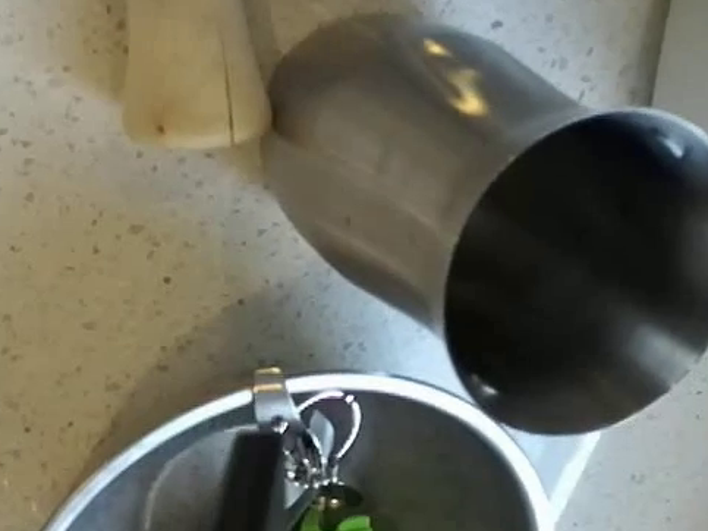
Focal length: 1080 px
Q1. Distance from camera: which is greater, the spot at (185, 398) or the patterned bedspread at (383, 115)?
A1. I can't answer that: there isn't a patterned bedspread in the photo.

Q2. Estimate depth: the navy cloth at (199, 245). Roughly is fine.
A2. I don't see a navy cloth.

Q3. Where in the image can you see any vessel?
A3. (378, 145)

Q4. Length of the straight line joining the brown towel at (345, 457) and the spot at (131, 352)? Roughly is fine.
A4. No brown towel in view, so I can't say.

